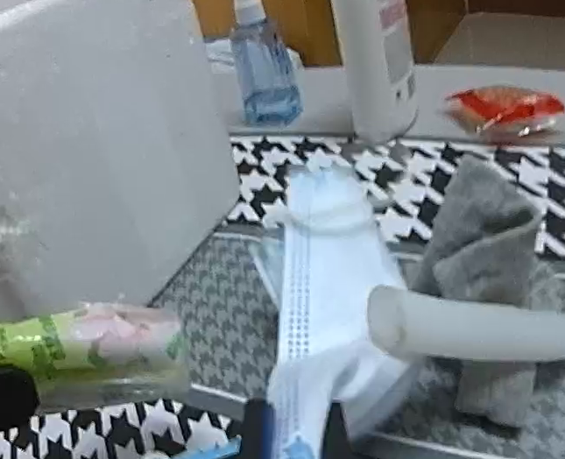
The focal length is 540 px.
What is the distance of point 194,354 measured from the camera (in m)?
0.242

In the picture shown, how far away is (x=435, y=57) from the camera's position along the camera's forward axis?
8.976ft

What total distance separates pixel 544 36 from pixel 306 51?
214.2 centimetres

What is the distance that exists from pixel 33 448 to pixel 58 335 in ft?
0.382

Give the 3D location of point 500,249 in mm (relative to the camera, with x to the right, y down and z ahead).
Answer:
(76, 6, 177)

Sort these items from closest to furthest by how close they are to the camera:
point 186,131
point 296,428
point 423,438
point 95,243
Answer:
point 296,428, point 423,438, point 95,243, point 186,131

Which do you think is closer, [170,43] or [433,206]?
[170,43]

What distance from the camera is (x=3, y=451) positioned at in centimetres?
21.2

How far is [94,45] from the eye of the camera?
0.732 feet

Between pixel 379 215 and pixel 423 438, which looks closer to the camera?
pixel 423 438

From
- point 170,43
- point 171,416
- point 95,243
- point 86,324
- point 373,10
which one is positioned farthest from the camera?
point 373,10

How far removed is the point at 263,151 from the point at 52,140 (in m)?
0.210

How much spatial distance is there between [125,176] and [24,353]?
0.137 m

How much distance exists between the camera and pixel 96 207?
0.781 feet

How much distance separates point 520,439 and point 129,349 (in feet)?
0.451

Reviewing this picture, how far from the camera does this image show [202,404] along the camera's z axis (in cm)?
21.7

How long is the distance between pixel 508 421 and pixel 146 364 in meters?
0.126

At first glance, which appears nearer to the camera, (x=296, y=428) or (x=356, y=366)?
(x=296, y=428)

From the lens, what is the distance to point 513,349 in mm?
163

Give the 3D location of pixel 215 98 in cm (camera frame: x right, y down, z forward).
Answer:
(-4.0, -7.8, 31.0)

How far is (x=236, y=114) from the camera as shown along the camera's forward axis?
0.483m

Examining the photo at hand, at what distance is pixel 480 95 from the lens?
365 millimetres

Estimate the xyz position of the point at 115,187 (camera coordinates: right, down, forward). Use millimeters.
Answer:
(-80, -21, 248)
